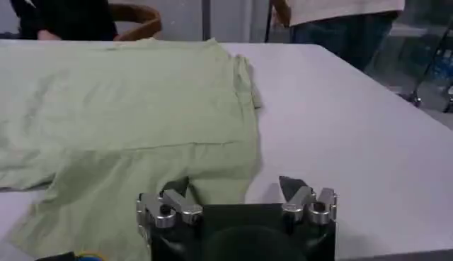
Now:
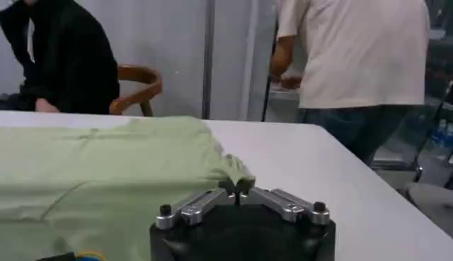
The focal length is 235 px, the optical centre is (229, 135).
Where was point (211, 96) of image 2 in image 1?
[213, 24]
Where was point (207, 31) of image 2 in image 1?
out of view
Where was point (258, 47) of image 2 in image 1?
out of view
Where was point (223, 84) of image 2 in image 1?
[225, 11]
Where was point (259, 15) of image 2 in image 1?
out of view
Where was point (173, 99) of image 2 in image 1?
[172, 27]
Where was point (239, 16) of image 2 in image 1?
out of view
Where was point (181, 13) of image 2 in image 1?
out of view
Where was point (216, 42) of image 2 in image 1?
out of view
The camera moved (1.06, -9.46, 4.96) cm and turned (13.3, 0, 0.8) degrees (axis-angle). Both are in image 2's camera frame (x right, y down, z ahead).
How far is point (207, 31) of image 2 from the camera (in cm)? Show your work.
Same point in image 1: out of view, so can't triangulate
Depth ≈ 168.7 cm
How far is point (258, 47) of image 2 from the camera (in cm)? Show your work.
Same point in image 1: out of view, so can't triangulate
Depth ≈ 143.9 cm
